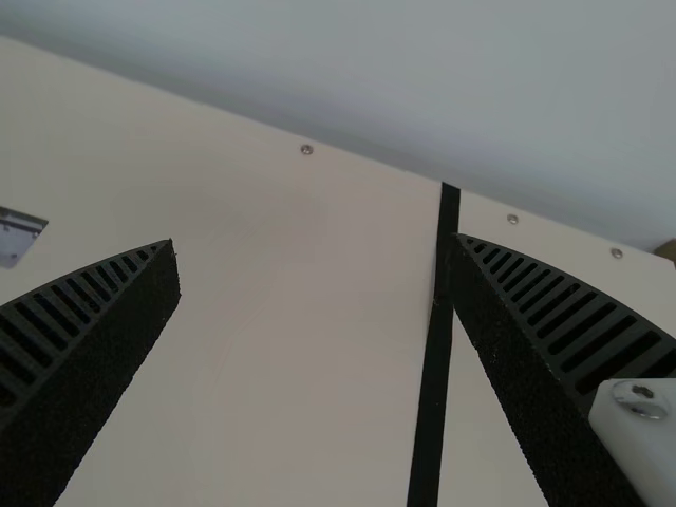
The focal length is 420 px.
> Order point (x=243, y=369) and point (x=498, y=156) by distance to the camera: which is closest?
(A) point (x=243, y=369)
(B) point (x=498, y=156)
(A)
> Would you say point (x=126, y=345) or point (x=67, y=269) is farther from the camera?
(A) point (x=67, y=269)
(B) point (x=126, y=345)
(A)
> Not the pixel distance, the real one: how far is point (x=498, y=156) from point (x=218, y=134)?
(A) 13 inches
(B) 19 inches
(A)
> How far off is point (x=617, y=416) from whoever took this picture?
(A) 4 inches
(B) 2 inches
(B)
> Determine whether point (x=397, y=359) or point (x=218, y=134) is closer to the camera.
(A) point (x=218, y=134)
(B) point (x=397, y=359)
(B)
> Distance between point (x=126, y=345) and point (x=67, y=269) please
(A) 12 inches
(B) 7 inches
(A)
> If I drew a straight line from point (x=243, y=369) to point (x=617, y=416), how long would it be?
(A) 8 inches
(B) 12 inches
(B)
